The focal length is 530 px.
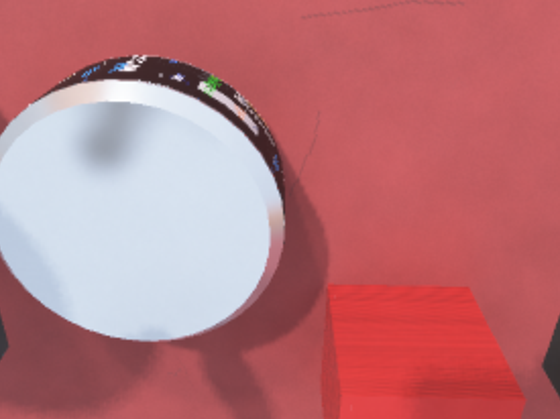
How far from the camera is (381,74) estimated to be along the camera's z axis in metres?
0.160

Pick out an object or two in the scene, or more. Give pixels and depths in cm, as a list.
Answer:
- can (139, 200): 14.2 cm
- block (414, 399): 15.4 cm

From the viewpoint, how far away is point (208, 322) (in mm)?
162

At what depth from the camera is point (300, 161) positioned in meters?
0.174

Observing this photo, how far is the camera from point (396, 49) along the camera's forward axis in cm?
15.7

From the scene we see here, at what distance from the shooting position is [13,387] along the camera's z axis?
0.225 m

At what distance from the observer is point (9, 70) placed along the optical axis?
0.522ft
